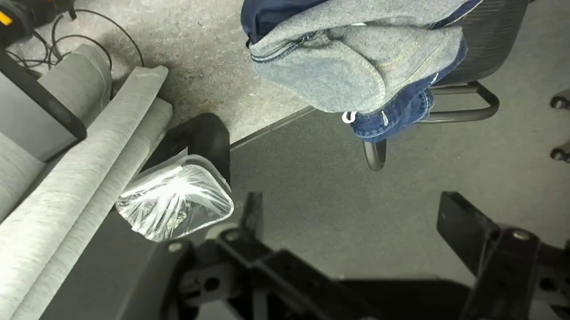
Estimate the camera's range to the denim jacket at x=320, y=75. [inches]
Roughly 17.9 inches from the viewpoint.

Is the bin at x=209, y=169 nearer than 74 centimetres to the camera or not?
Nope

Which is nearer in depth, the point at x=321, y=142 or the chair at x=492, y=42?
It's the chair at x=492, y=42.

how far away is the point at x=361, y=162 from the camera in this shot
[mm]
It's roughly 1782 millimetres from the lens.

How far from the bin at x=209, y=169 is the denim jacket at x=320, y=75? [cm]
~79.3 centimetres

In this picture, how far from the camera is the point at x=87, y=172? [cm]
It's roughly 78.9 centimetres from the lens.

